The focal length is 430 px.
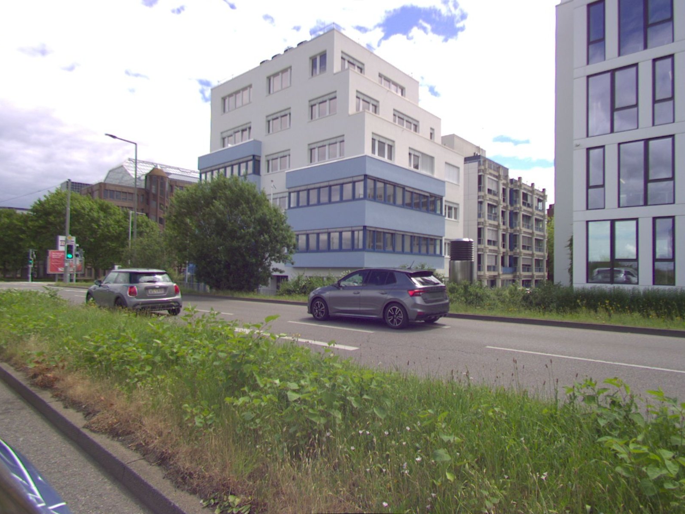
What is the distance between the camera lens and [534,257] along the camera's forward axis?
233 ft

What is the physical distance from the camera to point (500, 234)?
61.0 m

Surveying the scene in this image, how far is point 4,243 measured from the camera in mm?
71225

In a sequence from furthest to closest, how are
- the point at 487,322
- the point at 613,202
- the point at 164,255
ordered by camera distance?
the point at 164,255 → the point at 613,202 → the point at 487,322

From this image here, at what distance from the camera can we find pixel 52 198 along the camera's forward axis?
6917 centimetres

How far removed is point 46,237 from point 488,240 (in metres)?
66.5

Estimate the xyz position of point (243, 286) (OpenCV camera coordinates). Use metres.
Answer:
(-5.08, 1.47, 22.18)

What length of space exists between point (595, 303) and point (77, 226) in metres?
70.9

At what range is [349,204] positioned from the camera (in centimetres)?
3173

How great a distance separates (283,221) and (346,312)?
1220cm

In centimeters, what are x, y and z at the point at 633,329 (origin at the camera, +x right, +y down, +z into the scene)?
(632, 152, 901)

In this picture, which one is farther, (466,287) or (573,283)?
(573,283)

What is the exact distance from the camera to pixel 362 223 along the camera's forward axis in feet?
101

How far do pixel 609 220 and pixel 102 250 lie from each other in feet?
234

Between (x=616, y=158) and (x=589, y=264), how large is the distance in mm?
5012

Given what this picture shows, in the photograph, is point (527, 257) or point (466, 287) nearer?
point (466, 287)

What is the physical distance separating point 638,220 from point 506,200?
49604 mm

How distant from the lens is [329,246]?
109 ft

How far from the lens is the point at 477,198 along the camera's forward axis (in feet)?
188

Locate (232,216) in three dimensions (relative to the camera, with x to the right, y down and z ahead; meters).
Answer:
(-5.98, -2.18, 23.60)

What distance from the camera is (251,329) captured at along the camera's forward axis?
1037cm

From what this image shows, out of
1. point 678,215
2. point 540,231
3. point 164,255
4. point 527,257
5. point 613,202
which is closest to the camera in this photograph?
point 678,215

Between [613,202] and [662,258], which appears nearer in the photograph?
[662,258]
